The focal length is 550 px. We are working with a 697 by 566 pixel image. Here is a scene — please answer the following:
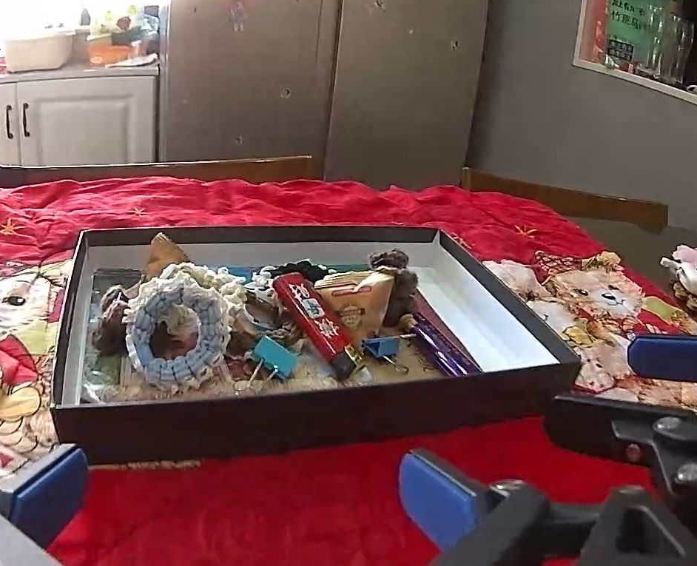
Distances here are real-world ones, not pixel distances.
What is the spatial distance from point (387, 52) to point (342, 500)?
1408 millimetres

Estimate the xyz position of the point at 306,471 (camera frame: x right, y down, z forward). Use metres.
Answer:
(-0.020, 0.097, 0.274)

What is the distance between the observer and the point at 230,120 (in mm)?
1393

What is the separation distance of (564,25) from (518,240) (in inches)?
40.46

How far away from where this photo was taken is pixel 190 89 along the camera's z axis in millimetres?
1322

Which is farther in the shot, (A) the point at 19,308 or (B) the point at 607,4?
(B) the point at 607,4

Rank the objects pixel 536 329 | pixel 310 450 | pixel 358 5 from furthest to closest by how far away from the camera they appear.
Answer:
pixel 358 5
pixel 536 329
pixel 310 450

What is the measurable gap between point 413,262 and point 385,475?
0.26 m

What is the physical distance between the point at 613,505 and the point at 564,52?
59.43 inches

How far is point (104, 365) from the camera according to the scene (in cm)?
30.9

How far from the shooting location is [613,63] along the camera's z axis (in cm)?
117.3

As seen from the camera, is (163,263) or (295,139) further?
(295,139)

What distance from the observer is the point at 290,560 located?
0.22 metres

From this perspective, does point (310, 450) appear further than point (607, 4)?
No

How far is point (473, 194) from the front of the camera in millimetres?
742

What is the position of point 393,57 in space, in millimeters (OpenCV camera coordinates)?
(143, -630, 1459)

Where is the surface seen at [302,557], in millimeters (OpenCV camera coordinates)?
(-17, 123, 225)

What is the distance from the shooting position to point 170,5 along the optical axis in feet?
3.93

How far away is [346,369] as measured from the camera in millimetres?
339

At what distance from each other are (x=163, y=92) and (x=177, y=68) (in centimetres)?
11.3

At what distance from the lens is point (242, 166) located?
0.73 m

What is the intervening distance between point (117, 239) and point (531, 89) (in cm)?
137.3

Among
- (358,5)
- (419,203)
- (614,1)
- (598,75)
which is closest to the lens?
(419,203)
